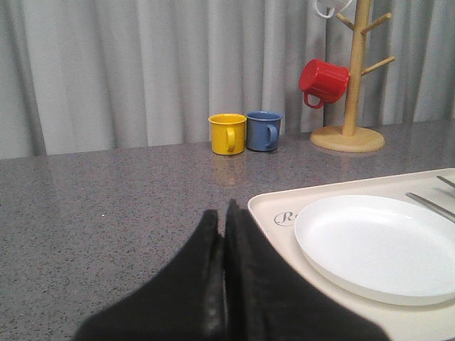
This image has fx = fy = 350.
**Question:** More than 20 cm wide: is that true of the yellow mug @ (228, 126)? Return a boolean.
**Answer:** false

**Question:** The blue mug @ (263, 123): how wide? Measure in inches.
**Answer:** 2.6 in

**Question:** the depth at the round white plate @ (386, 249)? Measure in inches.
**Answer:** 15.4 in

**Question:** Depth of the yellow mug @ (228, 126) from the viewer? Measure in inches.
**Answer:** 26.1 in

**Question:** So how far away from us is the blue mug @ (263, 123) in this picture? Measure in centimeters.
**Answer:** 68.5 cm

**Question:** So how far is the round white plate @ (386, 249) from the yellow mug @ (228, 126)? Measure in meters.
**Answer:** 0.361 m

